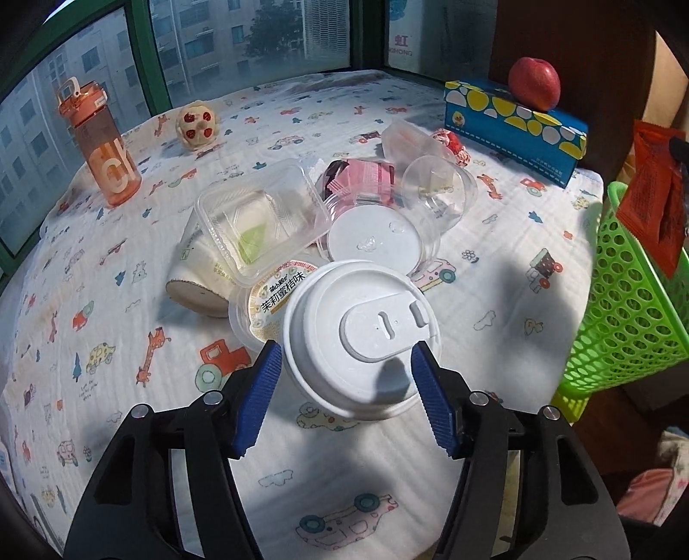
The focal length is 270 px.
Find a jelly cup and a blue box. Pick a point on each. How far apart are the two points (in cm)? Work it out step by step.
Jelly cup: at (267, 306), depth ≈ 15.6 cm
Blue box: at (512, 125), depth ≈ 26.6 cm
Gap across the image ≈ 35.7 cm
Depth gap = 26.6 - 15.6 = 11.0 cm
Total distance = √(gap across the image² + depth gap²) = √(35.7² + 11.0²) = 37.4 cm
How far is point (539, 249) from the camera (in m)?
0.20
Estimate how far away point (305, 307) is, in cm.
12.1
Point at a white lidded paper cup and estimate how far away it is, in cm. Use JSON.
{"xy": [361, 336], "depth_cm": 12.0}
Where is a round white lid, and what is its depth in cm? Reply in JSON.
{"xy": [374, 237], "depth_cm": 20.9}
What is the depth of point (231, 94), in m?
0.50
